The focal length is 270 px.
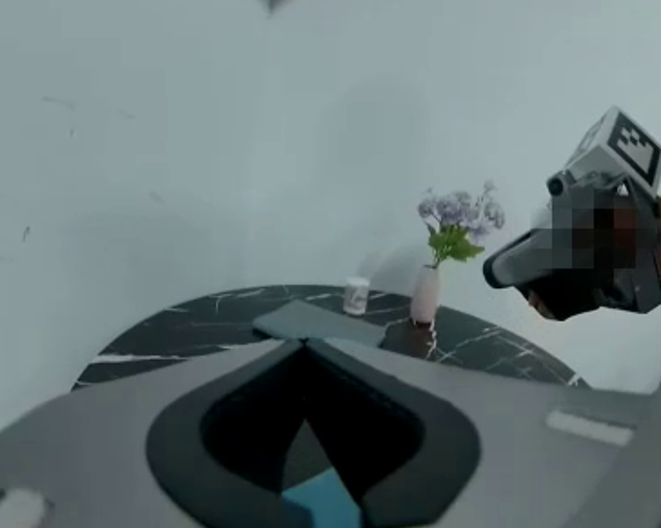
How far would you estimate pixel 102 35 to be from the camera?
234 mm

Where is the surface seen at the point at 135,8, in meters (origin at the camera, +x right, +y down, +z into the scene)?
(-0.324, -0.412, 0.260)

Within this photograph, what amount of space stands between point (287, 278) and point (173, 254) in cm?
38.5

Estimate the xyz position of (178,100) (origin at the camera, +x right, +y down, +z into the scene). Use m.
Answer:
(-0.308, -0.323, 0.439)

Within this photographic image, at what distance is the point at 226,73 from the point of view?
555 millimetres

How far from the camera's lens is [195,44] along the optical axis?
42.4cm

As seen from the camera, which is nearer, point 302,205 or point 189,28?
point 189,28

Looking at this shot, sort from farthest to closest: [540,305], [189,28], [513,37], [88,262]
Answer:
[513,37] → [189,28] → [88,262] → [540,305]

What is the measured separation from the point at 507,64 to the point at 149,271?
1041 millimetres

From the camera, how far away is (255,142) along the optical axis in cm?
78.1

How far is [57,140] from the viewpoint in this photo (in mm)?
239

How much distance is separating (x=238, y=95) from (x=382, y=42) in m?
0.46

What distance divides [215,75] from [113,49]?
29.5 centimetres

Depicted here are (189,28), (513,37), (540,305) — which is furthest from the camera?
(513,37)

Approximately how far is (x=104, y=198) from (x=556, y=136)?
41.63 inches

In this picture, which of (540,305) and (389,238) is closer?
(540,305)

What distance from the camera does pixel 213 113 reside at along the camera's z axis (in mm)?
557

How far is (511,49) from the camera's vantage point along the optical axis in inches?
21.98

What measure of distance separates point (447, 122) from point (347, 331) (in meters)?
0.60

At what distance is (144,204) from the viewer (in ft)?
1.41

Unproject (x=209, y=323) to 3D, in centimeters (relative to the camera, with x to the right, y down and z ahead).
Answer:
(-23.7, 12.6, 52.1)

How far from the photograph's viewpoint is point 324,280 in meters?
0.84

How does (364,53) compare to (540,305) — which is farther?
(364,53)
